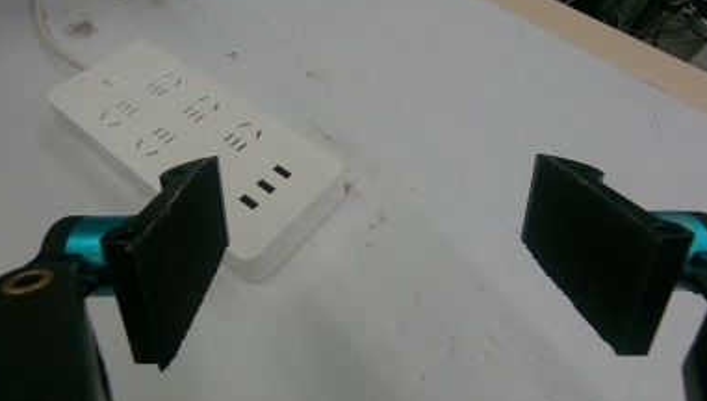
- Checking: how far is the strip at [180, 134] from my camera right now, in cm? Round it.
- About 26 centimeters from the camera.
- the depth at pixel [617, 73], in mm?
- The camera is 344 millimeters from pixel [617, 73].
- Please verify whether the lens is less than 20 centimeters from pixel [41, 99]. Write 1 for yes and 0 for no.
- 0
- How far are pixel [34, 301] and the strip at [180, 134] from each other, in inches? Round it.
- About 9 inches, straight-line.
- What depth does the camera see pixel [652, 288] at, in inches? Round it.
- The depth is 3 inches.
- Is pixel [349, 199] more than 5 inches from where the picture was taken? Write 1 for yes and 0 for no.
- 1
